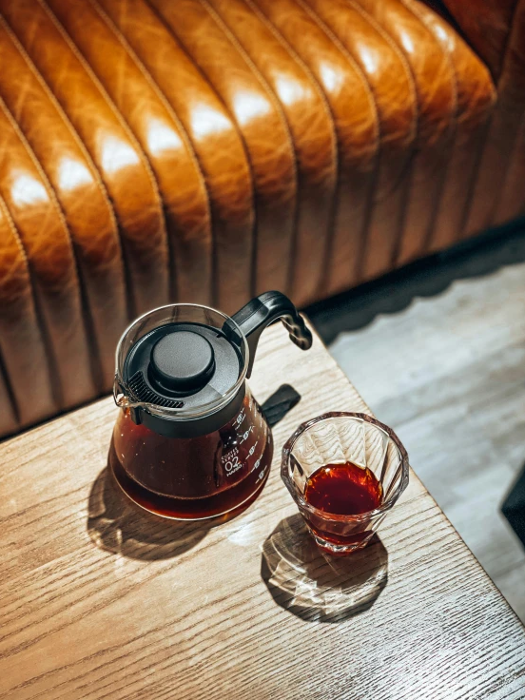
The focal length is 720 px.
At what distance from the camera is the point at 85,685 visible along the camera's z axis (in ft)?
1.92

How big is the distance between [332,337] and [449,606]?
0.88 meters

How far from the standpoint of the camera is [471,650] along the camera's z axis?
0.61 meters

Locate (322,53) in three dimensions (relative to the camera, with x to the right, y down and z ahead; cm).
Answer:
(10, -47, 113)

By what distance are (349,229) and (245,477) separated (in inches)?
29.1

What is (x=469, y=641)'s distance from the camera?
2.00 feet

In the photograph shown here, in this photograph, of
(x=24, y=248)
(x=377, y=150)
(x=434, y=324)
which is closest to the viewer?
(x=24, y=248)

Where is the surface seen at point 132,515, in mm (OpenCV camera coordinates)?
(-120, 154, 666)

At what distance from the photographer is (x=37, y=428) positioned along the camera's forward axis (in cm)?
72

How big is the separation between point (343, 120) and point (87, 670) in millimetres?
852

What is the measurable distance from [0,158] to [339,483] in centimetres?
66

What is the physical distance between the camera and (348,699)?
23.0 inches

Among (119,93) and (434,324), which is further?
(434,324)

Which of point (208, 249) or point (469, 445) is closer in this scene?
point (208, 249)

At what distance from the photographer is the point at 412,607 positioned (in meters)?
0.63

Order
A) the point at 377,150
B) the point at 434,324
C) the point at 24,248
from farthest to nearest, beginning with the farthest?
the point at 434,324 > the point at 377,150 > the point at 24,248

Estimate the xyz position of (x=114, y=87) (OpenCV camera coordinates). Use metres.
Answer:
(-0.22, -0.39, 1.07)

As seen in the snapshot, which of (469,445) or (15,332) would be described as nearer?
(15,332)

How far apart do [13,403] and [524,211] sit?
1096mm

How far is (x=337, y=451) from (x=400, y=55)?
75 centimetres

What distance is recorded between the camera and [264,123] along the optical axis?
3.52ft

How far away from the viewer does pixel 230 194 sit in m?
1.06

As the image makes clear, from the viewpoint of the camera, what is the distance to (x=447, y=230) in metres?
1.44
